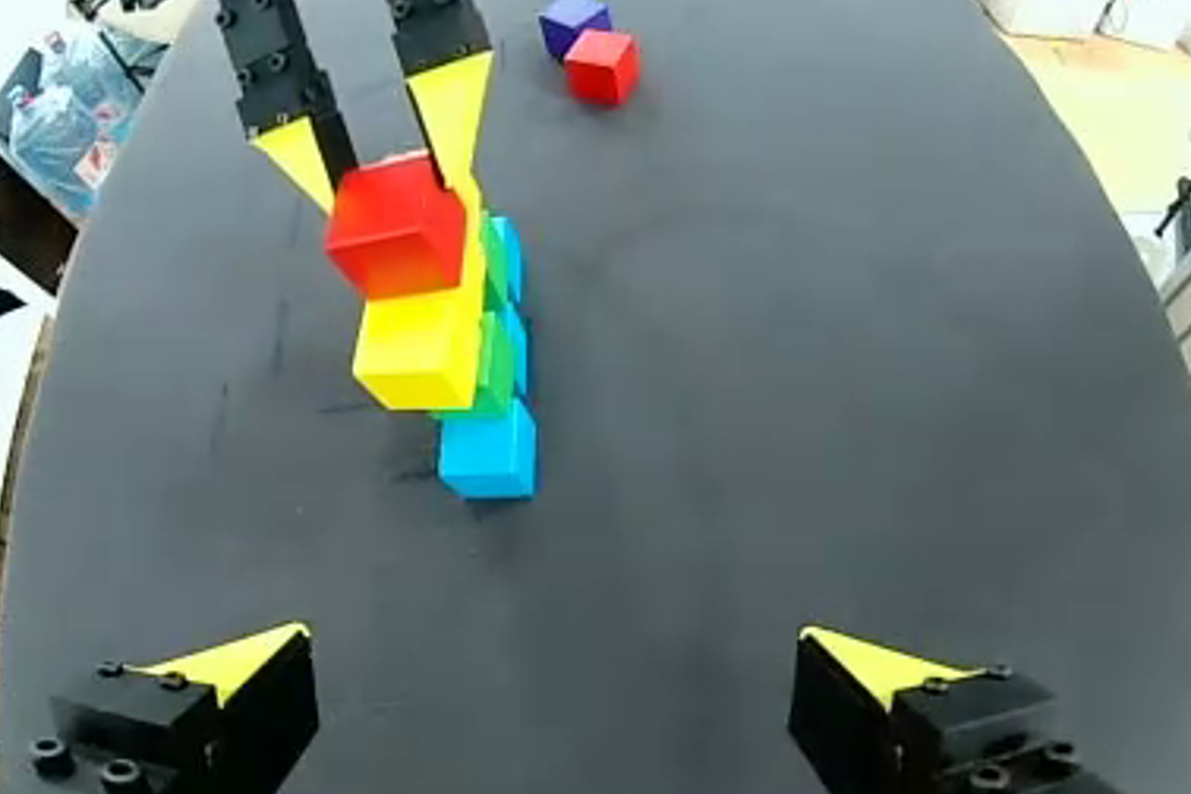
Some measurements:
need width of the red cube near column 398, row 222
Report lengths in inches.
Probably around 1.6 in.

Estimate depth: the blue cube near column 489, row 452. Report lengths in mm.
Roughly 240 mm from the viewpoint.

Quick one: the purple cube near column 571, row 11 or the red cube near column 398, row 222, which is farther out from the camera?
The purple cube, I'd say.

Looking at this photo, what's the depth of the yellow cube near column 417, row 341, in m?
Depth: 0.197 m.

